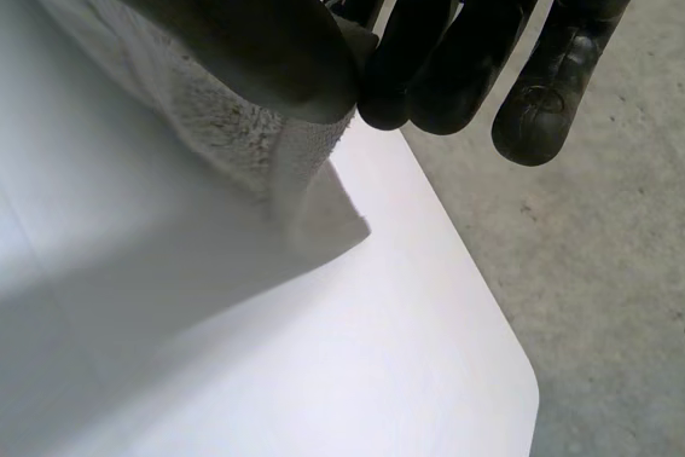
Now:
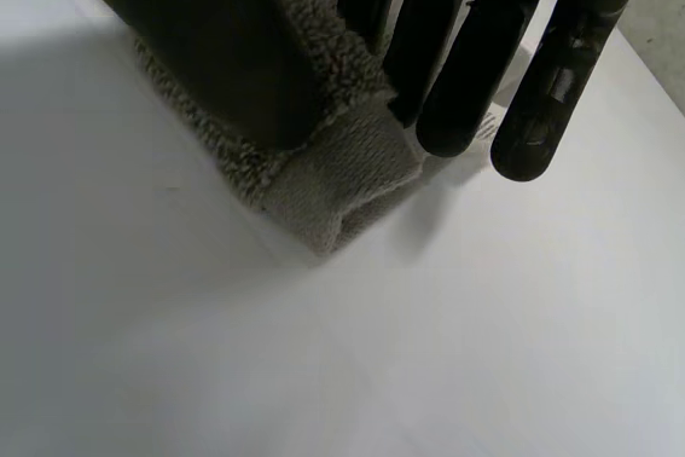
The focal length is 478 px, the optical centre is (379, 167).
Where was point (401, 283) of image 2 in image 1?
[175, 405]
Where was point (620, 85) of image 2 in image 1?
[427, 263]
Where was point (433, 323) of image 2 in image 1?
[188, 431]
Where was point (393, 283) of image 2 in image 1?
[169, 404]
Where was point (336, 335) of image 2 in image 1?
[123, 431]
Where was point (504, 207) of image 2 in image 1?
[267, 361]
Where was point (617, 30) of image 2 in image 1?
[446, 215]
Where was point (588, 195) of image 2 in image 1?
[348, 354]
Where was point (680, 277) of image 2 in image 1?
[416, 420]
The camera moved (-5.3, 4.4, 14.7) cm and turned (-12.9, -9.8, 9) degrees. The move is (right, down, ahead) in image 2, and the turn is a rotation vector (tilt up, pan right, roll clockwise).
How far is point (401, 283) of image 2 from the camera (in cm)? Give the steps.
Same point in image 1: (175, 405)
Lens distortion: small
With the camera's turn undone = (175, 405) rotated by (12.9, 9.8, -9) degrees = (304, 293)
Parallax in x = 304 − 401 = -97 px
Pixels from centre = 304 − 379 = -75 px
Depth = (focal length × move right − pixels from centre × move ahead) / parallax = (478 × (-5.3) − (-75) × 14.7) / (-97) = (-2533.4 − (-1102.5)) / (-97) = -1430.9 / (-97) = 14.8 cm
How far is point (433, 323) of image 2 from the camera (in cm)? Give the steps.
Same point in image 1: (188, 431)
Lens distortion: small
With the camera's turn undone = (188, 431) rotated by (12.9, 9.8, -9) degrees = (320, 313)
Parallax in x = 320 − 433 = -113 px
Pixels from centre = 320 − 379 = -59 px
Depth = (focal length × move right − pixels from centre × move ahead) / parallax = (478 × (-5.3) − (-59) × 14.7) / (-113) = (-2533.4 − (-867.3)) / (-113) = -1666.1 / (-113) = 14.7 cm
